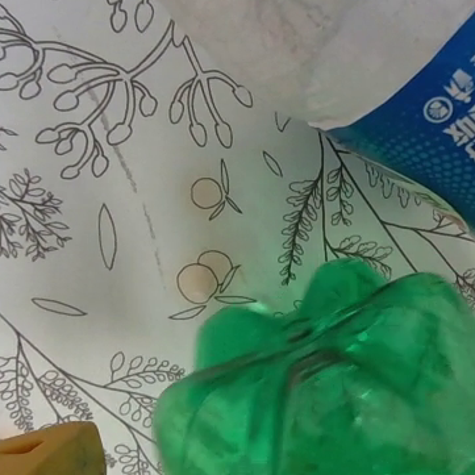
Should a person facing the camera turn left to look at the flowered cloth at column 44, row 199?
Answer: no
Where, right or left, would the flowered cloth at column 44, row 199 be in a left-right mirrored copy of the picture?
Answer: right
